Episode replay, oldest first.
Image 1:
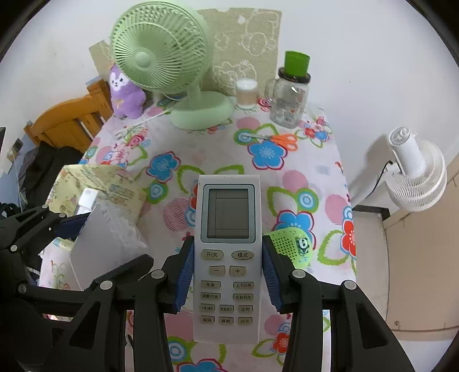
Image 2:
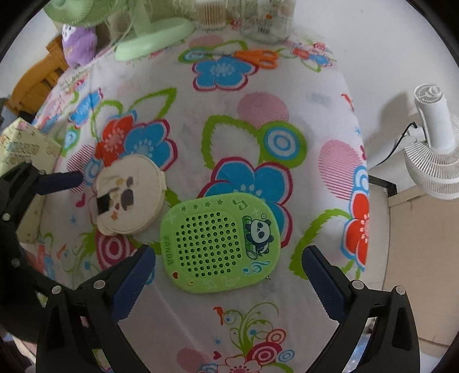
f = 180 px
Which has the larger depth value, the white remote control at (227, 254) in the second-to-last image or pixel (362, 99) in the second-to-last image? Pixel (362, 99) in the second-to-last image
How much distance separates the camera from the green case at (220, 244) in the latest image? Approx. 125 mm
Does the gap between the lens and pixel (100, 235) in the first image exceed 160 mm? Nope
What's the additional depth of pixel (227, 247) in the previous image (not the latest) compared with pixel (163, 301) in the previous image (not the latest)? Approx. 44 mm
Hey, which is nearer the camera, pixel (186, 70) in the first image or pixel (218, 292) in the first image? Pixel (218, 292) in the first image
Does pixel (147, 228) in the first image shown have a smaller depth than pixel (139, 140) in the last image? Nope
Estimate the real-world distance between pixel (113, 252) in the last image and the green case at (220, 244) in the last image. Approx. 101 mm
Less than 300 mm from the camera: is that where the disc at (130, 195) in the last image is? Yep
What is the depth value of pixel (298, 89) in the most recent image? Approx. 171 mm
